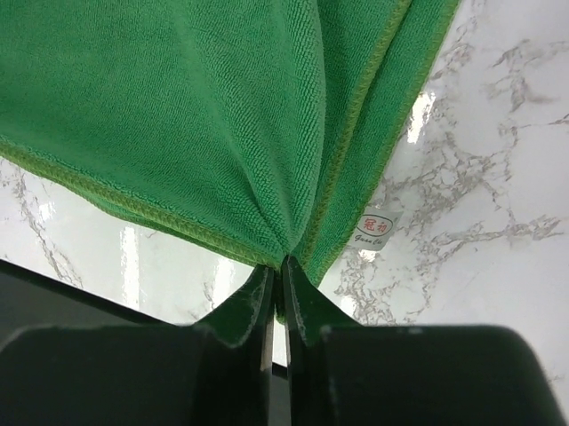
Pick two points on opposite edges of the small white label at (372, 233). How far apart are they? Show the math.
Physical span ≈ 2.6 cm
Edges: (365, 249), (384, 209)
Span in pixels = √((384 - 365)² + (249 - 209)²) = 44 px
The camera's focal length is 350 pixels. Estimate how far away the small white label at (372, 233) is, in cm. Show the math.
Distance = focal length × physical span / span in pixels = 350 × 2.6 / 44 = 20.7 cm
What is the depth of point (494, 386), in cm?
3.1
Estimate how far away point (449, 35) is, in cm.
15.1
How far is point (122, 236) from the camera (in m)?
0.250
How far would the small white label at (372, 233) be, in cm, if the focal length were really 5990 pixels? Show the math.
Distance = focal length × physical span / span in pixels = 5990 × 2.6 / 44 = 354.0 cm
